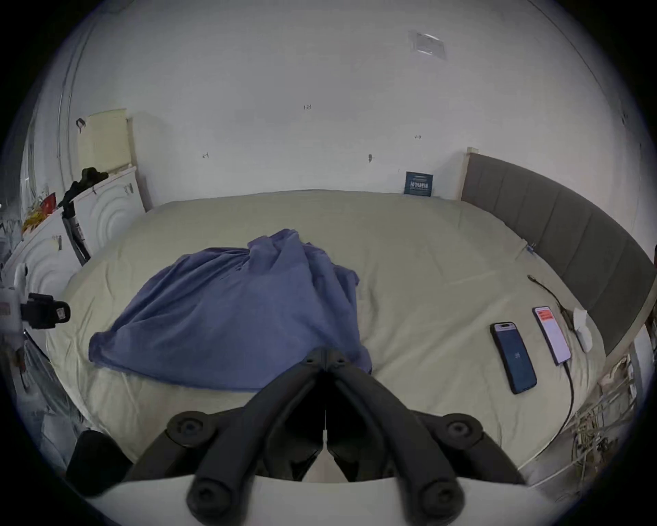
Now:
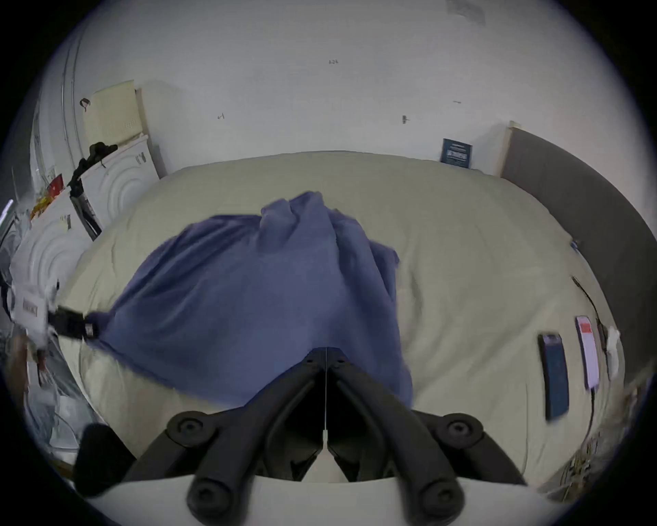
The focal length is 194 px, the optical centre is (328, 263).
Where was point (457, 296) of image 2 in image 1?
[408, 302]
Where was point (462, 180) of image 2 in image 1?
[421, 208]
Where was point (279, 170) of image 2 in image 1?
[259, 209]
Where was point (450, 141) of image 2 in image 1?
[412, 174]
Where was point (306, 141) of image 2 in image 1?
[282, 180]
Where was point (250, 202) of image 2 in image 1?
[236, 237]
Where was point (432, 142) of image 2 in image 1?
[395, 176]
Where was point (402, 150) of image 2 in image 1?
[368, 186]
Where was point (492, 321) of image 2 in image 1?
[441, 318]
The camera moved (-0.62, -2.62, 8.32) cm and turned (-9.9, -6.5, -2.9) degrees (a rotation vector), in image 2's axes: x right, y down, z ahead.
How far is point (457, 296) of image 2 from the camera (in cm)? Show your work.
In image 1: (408, 302)
Lens distortion: too large to triangulate
Estimated depth ≈ 24.8 cm
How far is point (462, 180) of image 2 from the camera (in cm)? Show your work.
In image 1: (421, 208)
Lens distortion: too large to triangulate
Estimated depth ≈ 57.4 cm
